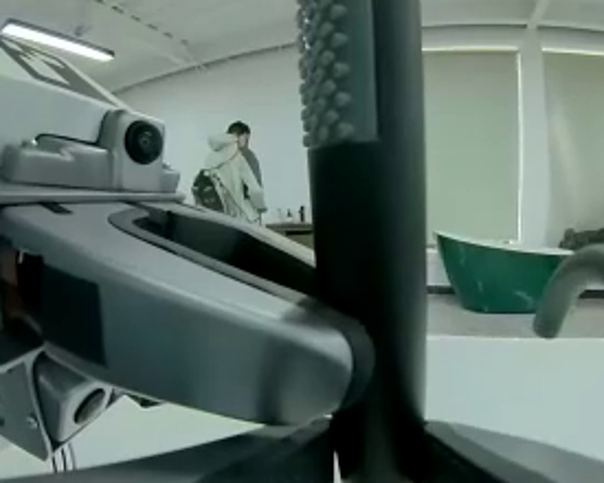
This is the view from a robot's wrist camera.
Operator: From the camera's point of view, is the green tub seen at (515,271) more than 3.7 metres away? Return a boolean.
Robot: false
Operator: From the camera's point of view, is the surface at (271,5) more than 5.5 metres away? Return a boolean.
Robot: false
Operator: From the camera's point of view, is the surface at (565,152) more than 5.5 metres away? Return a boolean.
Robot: false
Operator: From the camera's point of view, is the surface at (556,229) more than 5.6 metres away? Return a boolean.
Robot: false
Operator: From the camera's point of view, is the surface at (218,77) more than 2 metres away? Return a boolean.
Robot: true
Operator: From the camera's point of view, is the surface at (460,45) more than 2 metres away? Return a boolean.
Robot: true
